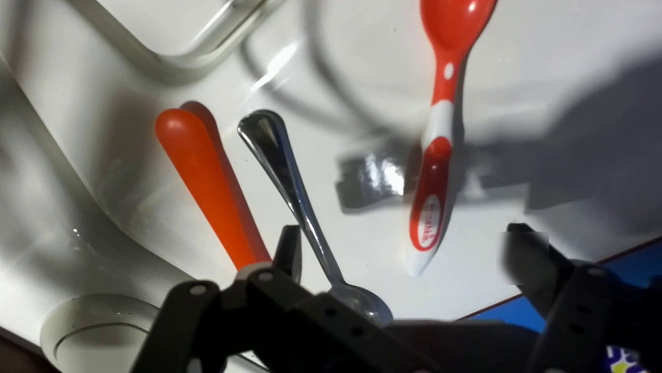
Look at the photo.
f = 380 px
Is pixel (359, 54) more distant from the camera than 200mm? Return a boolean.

false

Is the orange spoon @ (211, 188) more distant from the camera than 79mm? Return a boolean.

true

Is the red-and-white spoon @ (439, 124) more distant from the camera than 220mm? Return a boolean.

false

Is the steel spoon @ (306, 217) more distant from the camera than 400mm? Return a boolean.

false

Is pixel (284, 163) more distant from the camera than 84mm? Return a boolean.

true

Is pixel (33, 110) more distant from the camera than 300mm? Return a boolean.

false

